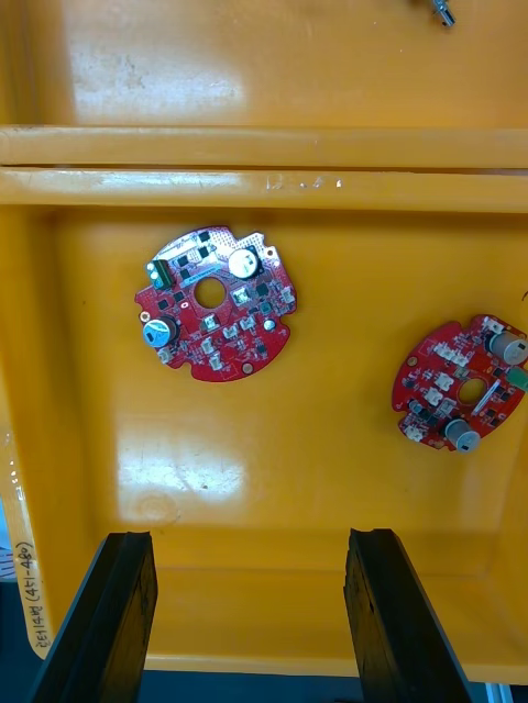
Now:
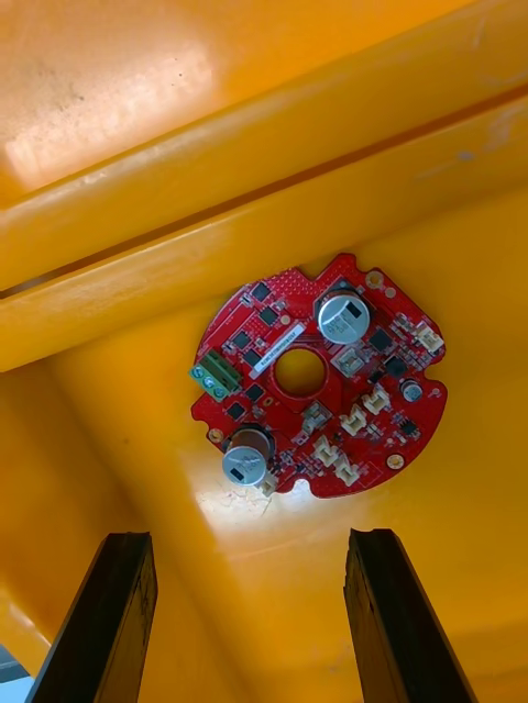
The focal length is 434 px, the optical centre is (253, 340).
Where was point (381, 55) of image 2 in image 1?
[281, 131]
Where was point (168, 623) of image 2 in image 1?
[63, 439]
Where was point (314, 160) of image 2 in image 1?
[241, 162]
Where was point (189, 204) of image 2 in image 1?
[181, 159]
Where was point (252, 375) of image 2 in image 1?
[181, 285]
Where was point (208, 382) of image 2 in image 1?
[153, 277]
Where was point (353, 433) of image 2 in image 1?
[227, 339]
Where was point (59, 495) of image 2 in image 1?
[34, 311]
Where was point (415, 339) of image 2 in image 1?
[281, 296]
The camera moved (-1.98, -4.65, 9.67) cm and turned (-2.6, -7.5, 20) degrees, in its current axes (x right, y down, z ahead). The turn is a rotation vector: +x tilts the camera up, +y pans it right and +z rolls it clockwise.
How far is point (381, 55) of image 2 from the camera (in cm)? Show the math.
Match in image 1: (281, 131)
Lens distortion: small
Corrected for the turn = (281, 131) rotated by (2.6, 7.5, -20) degrees = (259, 98)
Parallax in x = 259 - 381 = -122 px
Pixels from centre = 259 - 253 = 6 px
Depth = (focal length * move right - pixels from centre * move ahead) / parallax = (434 * (-1.98) - 6 * 9.67) / (-122) = (-859.32 - 58.02) / (-122) = -917.34 / (-122) = 7.5 cm
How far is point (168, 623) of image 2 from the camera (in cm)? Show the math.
Match in image 1: (63, 439)
Lens distortion: small
Corrected for the turn = (63, 439) rotated by (2.6, 7.5, -20) degrees = (167, 461)
Parallax in y = 461 - 623 = -162 px
Pixels from centre = 461 - 340 = 121 px
Depth = (focal length * move down - pixels from centre * move ahead) / parallax = (434 * (-4.65) - 121 * 9.67) / (-162) = (-2018.1 - 1170.07) / (-162) = -3188.17 / (-162) = 19.7 cm
